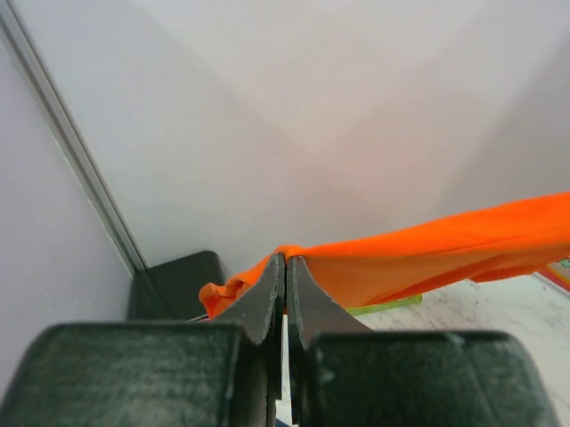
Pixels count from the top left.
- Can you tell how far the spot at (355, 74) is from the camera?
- about 640 mm
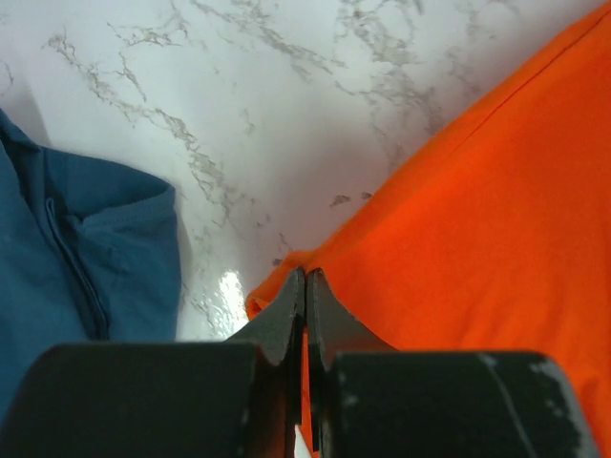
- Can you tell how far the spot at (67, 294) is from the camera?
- about 212 mm
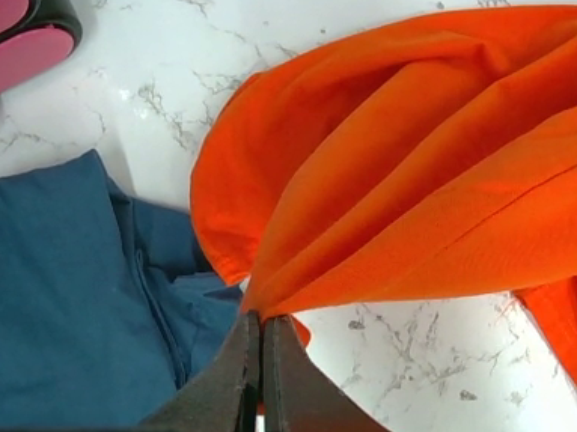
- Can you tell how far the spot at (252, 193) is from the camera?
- about 357 mm
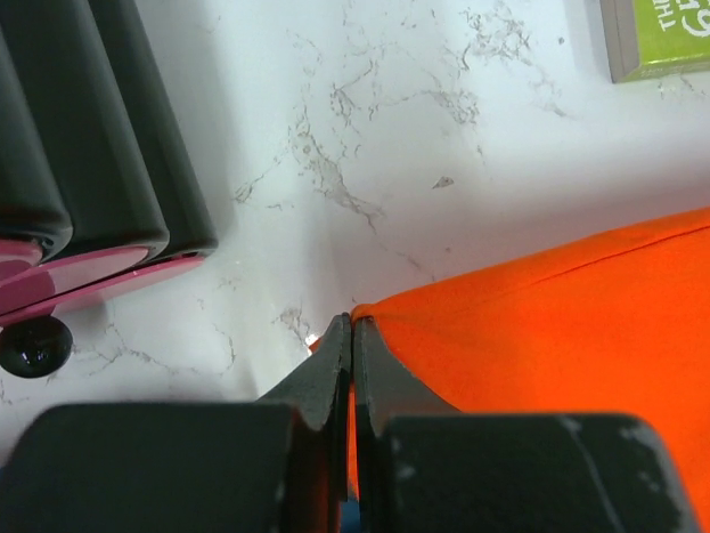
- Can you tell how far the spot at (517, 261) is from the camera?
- about 243 mm
